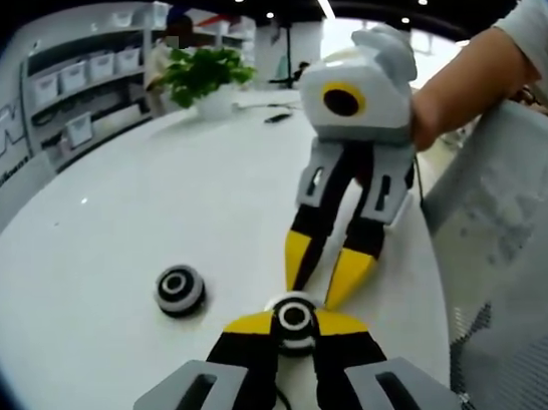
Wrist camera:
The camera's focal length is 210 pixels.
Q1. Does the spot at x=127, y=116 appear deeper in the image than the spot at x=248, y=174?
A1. Yes

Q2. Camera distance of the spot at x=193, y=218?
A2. Approx. 240 mm

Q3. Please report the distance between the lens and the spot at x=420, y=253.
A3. Approx. 170 mm

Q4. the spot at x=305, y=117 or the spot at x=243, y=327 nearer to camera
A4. The spot at x=243, y=327

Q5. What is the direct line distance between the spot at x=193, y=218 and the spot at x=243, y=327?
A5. Approx. 178 mm

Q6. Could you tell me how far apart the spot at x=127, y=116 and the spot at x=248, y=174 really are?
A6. Approx. 2500 mm

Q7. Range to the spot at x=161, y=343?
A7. Approx. 117 mm

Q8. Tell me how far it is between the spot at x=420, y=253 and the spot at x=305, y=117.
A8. Approx. 568 mm

